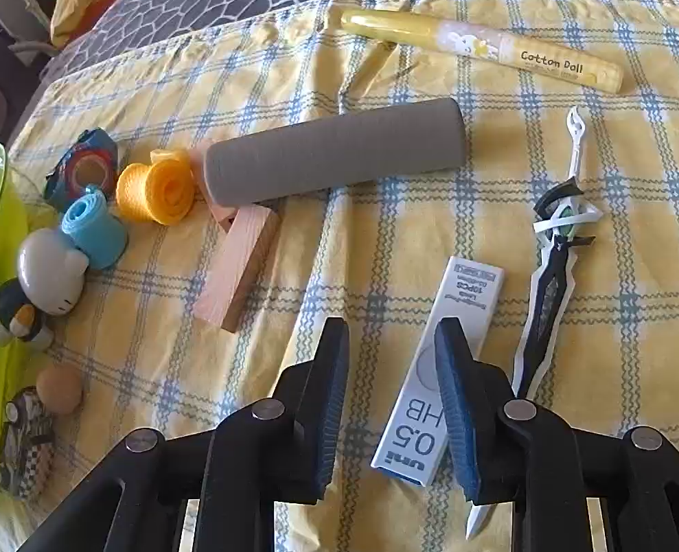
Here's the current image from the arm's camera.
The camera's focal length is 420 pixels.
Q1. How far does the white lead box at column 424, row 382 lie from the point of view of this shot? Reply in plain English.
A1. From the viewpoint of this photo, the white lead box at column 424, row 382 is 128 mm away.

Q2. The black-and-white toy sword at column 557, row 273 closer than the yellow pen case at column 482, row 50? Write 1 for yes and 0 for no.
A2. 1

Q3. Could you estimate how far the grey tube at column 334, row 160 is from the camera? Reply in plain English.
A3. Measured from the camera, the grey tube at column 334, row 160 is 150 mm away.

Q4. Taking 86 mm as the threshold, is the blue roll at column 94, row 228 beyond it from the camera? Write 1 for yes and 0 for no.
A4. 1

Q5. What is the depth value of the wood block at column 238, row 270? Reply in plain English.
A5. From the lens, the wood block at column 238, row 270 is about 160 mm away.

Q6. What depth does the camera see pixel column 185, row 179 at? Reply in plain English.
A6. Pixel column 185, row 179 appears at a camera distance of 182 mm.

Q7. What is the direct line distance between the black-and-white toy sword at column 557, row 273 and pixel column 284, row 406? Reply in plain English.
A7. Measured point to point, the black-and-white toy sword at column 557, row 273 and pixel column 284, row 406 are 96 mm apart.

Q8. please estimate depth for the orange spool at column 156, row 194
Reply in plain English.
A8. The distance between the lens and the orange spool at column 156, row 194 is 169 mm.

